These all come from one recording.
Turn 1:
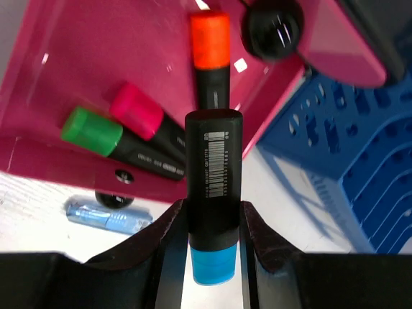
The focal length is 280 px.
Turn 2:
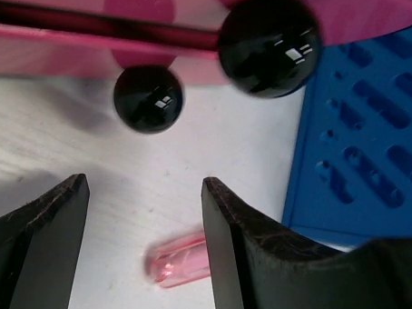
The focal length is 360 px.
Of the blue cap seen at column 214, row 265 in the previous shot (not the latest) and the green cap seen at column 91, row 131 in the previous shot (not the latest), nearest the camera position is the blue cap.
